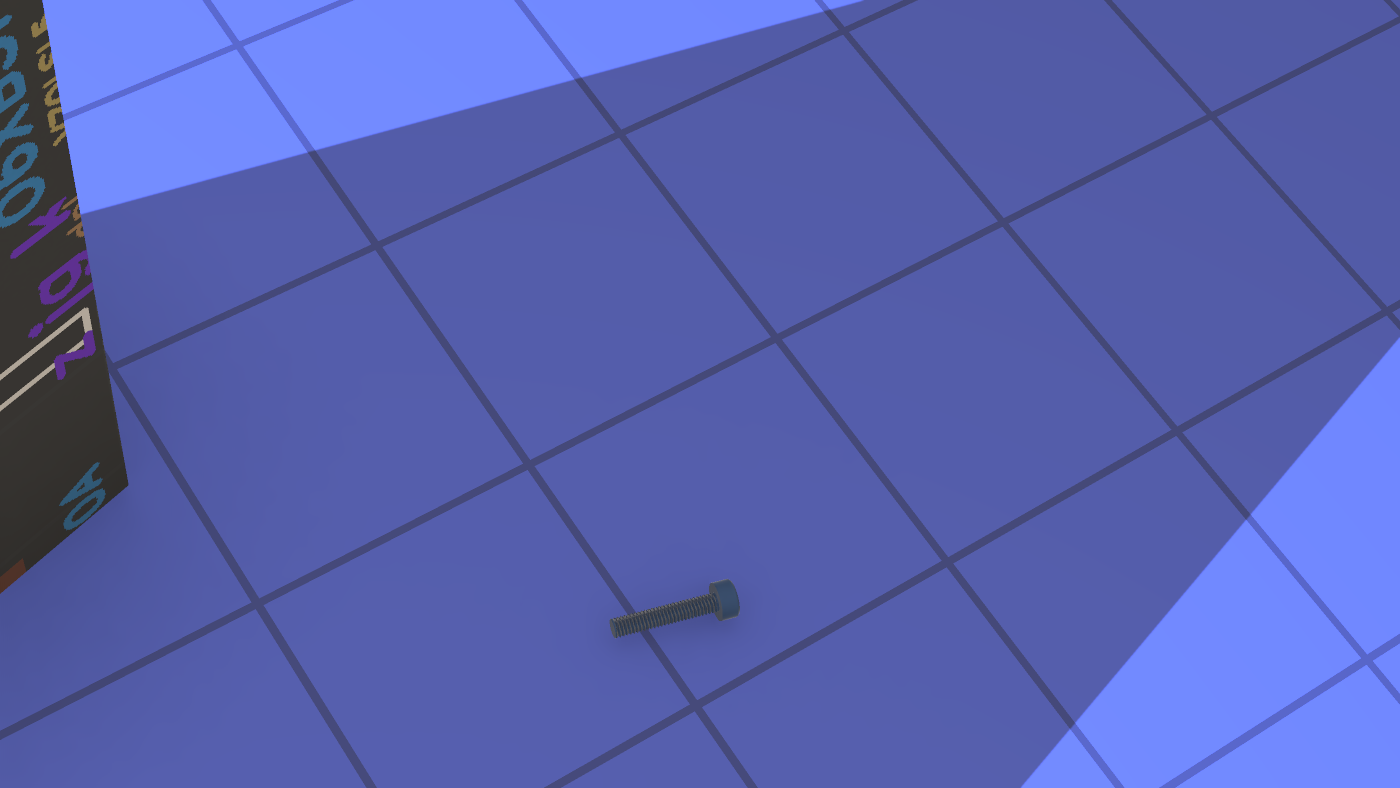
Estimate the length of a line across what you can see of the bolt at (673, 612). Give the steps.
True size: about 1.9 cm
Edge pixels: (611, 628), (737, 596)
Size in the image = sqrt((737 - 611)^2 + (628 - 596)^2) = 130 px
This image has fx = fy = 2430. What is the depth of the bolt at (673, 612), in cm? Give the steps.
Depth = focal length * true size / size in the image = 2430 * 1.9 / 130 = 35.5 cm
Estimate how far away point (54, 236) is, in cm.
29.2
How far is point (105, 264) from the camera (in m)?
0.37
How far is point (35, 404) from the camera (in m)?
0.31
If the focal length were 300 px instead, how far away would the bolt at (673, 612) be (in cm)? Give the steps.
Depth = focal length * true size / size in the image = 300 * 1.9 / 130 = 4.4 cm
